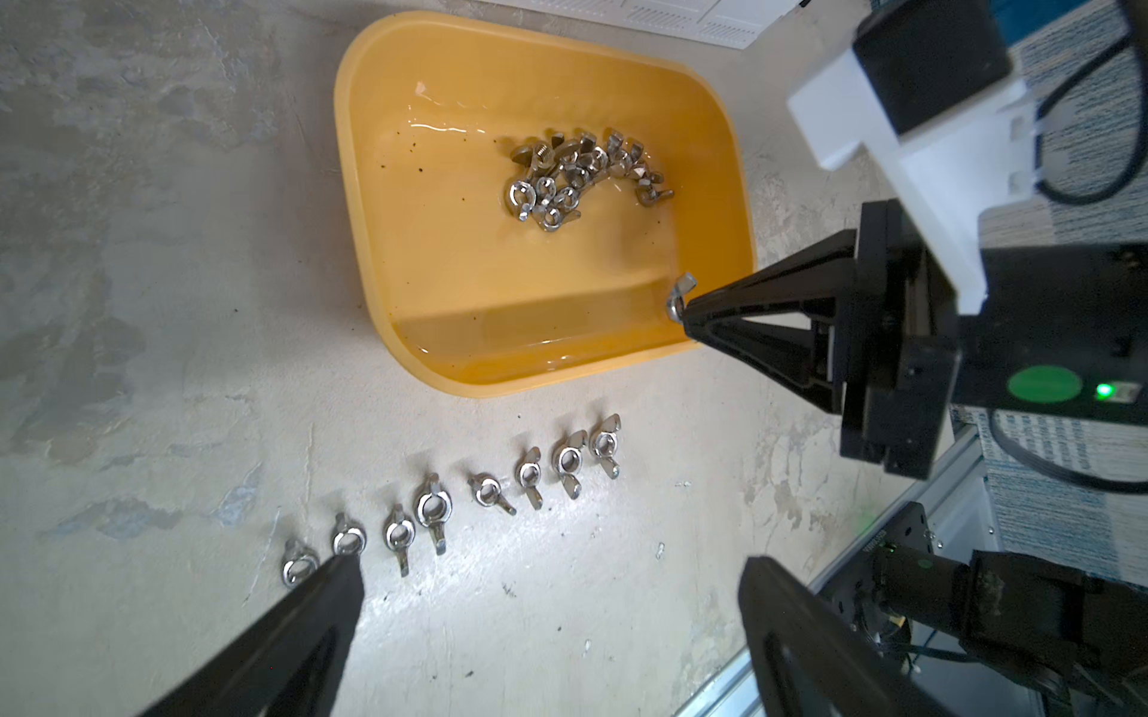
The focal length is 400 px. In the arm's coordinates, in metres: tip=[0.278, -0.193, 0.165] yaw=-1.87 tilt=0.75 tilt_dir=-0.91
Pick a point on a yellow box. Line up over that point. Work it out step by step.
Yellow box: pixel (504, 307)
Going straight down, the gripper lands at: (436, 480)
Gap right in the image ≈ 0.041 m
Gap up in the image ≈ 0.094 m
Image right, in the arm's axes = (cos(yaw), sin(yaw)) = (cos(-1.87), sin(-1.87)) = (-0.295, -0.956)
Image up, in the arm's axes = (-sin(yaw), cos(yaw)) = (0.956, -0.295)
Move = gap right · image right + gap up · image up = 0.041 · (-0.295, -0.956) + 0.094 · (0.956, -0.295) = (0.078, -0.067) m
Goal = tip + move = (0.278, -0.193) + (0.078, -0.067) = (0.356, -0.260) m
Length of the move = √(0.078² + (-0.067)²) = 0.103 m
Lined up before moving (within 0.02 m)? 0.103 ≥ 0.02, so no
